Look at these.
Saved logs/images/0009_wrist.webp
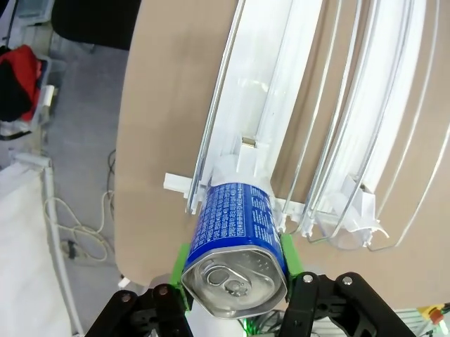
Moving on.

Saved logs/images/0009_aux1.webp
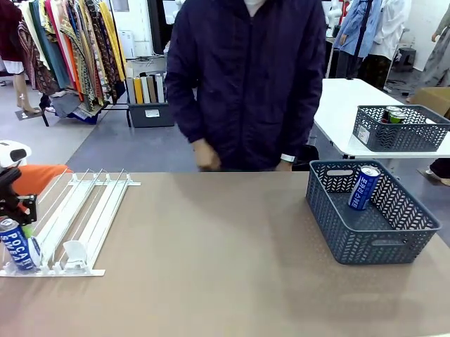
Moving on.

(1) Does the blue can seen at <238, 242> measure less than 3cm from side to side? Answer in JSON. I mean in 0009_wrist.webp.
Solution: {"answer": false}
